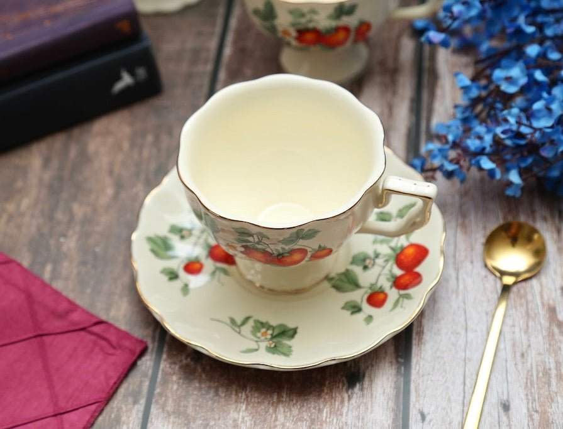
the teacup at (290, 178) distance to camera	51 cm
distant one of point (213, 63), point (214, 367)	point (213, 63)
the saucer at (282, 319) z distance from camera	46 cm
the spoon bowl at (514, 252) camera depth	49 cm
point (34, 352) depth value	47 cm
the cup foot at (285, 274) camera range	47 cm
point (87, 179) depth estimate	54 cm
